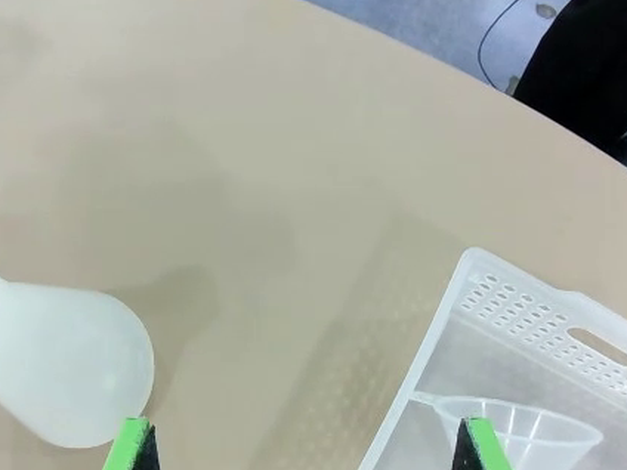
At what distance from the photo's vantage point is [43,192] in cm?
38.4

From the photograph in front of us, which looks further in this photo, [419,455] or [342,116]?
[342,116]

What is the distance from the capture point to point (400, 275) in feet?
1.187

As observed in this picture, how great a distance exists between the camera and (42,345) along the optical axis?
220mm

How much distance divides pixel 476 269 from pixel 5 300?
0.794 ft

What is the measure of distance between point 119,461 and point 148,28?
433mm

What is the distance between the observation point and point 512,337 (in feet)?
1.113

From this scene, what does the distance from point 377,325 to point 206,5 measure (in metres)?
0.330

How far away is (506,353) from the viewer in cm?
34.2

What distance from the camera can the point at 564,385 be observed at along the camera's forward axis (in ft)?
1.095

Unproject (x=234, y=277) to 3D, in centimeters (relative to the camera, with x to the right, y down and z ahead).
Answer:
(-5.4, 2.8, 36.0)

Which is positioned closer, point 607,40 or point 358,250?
point 358,250

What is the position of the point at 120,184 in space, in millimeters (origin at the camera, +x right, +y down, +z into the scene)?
(-146, -40, 387)

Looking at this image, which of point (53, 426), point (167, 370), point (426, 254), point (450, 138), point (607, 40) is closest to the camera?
point (53, 426)

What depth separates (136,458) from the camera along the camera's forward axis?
0.112m

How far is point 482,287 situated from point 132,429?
23.8cm

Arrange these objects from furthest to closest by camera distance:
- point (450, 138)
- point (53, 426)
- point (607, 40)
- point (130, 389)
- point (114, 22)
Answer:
1. point (607, 40)
2. point (114, 22)
3. point (450, 138)
4. point (130, 389)
5. point (53, 426)

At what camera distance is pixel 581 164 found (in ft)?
1.318

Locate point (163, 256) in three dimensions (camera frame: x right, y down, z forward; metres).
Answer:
(-0.105, 0.014, 0.365)

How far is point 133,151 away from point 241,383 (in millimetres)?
198

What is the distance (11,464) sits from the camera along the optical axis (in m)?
0.304

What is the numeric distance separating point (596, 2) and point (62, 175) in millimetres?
883
